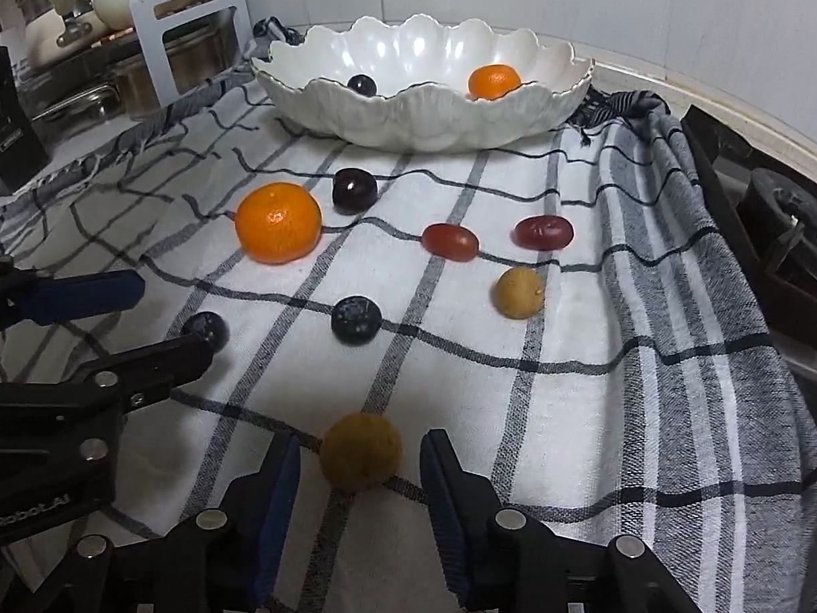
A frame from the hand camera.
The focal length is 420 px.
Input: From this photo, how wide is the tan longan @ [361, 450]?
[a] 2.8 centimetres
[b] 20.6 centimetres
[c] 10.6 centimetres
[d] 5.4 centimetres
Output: [a]
